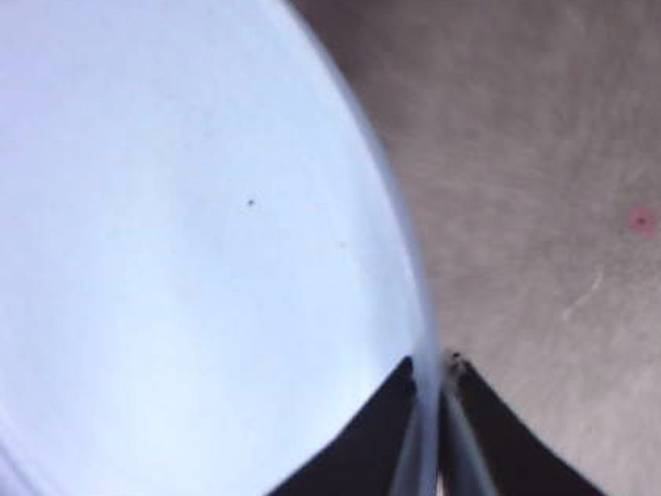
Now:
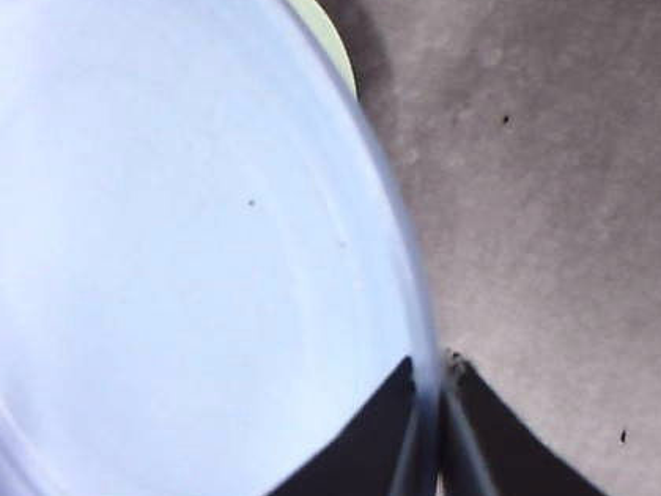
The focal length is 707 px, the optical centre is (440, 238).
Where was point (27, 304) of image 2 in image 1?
out of view
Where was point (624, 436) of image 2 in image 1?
out of view
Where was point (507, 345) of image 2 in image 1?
hidden
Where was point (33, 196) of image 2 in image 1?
out of view
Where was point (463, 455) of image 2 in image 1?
on the gripper
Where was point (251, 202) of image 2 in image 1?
moved
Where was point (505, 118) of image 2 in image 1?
hidden
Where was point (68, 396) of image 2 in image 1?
out of view
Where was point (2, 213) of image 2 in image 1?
out of view
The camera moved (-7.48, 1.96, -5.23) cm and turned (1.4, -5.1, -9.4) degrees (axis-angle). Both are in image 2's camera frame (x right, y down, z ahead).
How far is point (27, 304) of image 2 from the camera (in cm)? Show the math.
In image 1: out of view, so can't triangulate
Depth by eye ≈ 19.8 cm
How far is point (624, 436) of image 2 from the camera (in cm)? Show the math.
In image 1: out of view, so can't triangulate
Depth by eye ≈ 33.8 cm
